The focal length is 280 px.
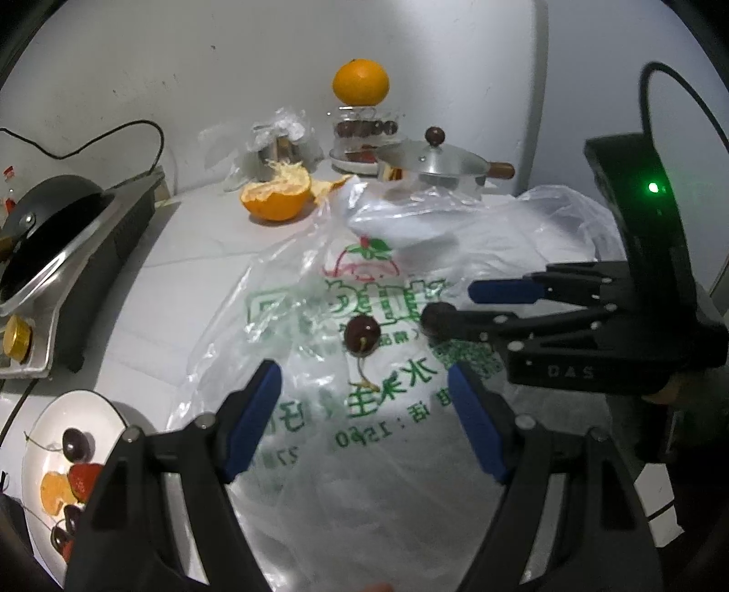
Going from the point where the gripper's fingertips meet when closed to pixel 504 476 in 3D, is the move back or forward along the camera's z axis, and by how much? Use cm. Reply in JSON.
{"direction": "back", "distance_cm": 7.2}

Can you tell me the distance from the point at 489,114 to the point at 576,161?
32.5 centimetres

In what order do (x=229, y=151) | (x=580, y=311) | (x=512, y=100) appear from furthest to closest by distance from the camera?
(x=512, y=100) → (x=229, y=151) → (x=580, y=311)

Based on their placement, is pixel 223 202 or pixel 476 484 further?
pixel 223 202

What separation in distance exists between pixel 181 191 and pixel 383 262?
53.0 centimetres

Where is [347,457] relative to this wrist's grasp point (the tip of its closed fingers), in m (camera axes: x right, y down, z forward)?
(-0.008, 0.061, 0.014)

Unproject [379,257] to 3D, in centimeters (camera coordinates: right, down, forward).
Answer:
(1.2, -2.6, 19.8)

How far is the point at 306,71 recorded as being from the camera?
1.356ft

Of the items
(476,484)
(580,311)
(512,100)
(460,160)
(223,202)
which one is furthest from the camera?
(512,100)

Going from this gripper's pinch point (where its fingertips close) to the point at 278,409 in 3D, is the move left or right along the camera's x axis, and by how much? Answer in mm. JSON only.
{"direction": "left", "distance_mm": 54}

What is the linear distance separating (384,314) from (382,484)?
133mm

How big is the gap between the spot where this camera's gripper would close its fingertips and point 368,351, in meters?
0.060

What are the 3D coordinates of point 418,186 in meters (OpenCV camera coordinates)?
(0.039, -0.074, 0.178)

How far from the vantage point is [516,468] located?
0.054 meters

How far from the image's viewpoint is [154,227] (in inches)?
14.41

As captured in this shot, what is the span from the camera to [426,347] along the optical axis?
0.665ft

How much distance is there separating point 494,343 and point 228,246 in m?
0.303

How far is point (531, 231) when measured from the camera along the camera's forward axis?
0.179m

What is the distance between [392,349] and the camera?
0.203m

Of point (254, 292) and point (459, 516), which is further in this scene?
point (254, 292)

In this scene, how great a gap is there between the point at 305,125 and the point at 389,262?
35.6 centimetres

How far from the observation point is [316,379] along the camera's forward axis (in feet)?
0.593

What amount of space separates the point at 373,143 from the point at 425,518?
49.7 centimetres

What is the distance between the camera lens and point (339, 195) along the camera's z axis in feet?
0.572

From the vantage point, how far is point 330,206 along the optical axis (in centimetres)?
17.6

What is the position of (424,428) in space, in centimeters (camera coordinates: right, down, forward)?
(3.9, 8.4, 15.7)
